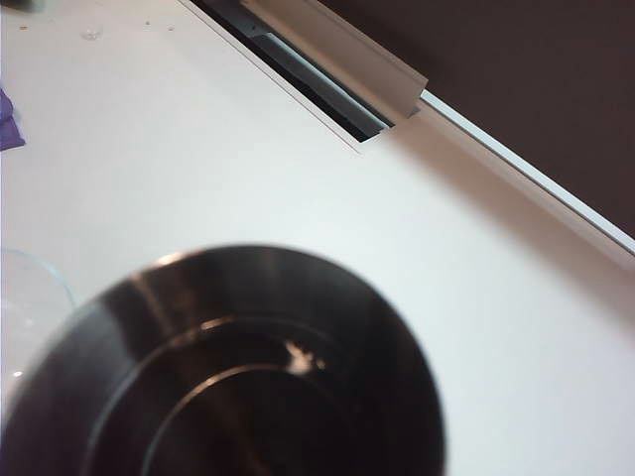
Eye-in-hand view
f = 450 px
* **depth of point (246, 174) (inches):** 17.8
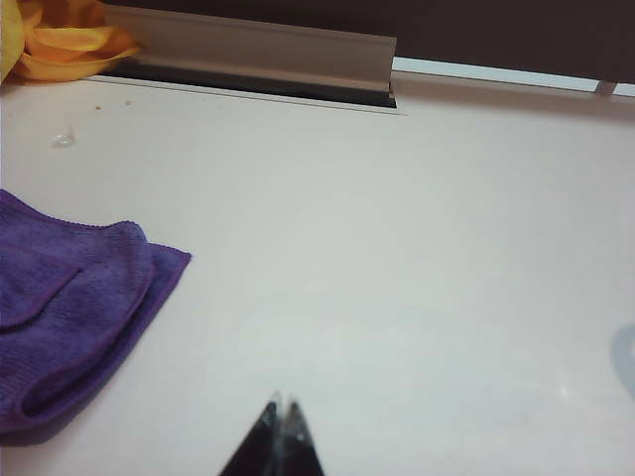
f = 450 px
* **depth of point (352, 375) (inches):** 9.4
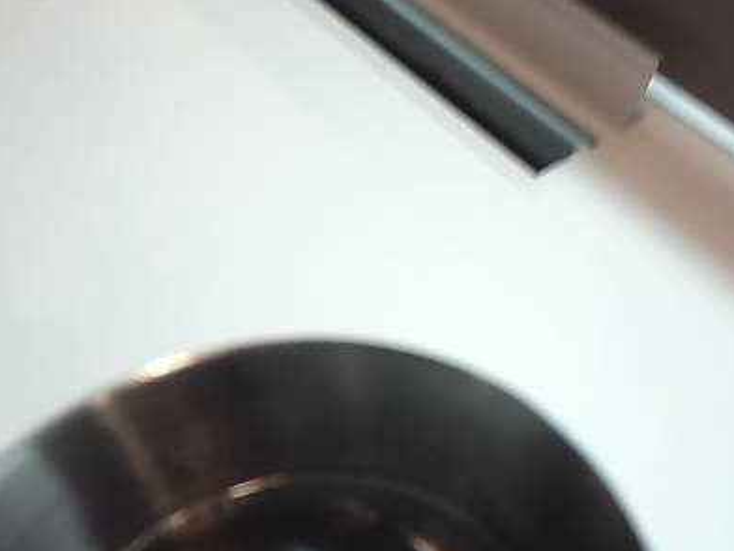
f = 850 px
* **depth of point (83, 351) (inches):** 15.7
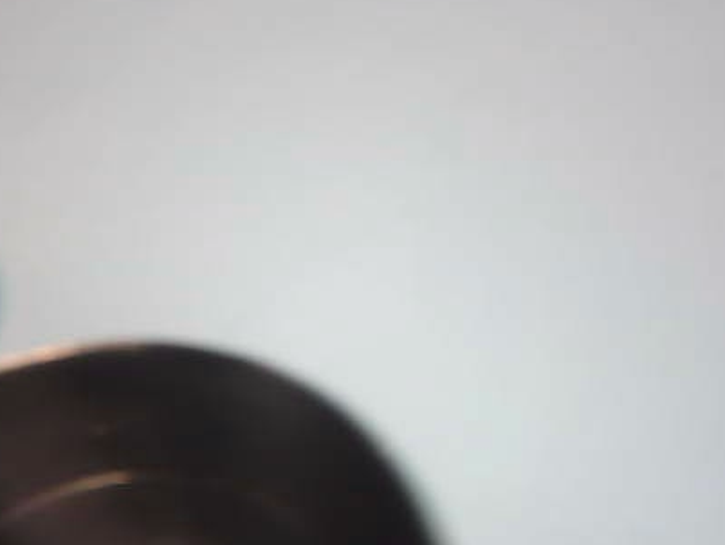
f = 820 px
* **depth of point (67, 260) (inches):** 9.0
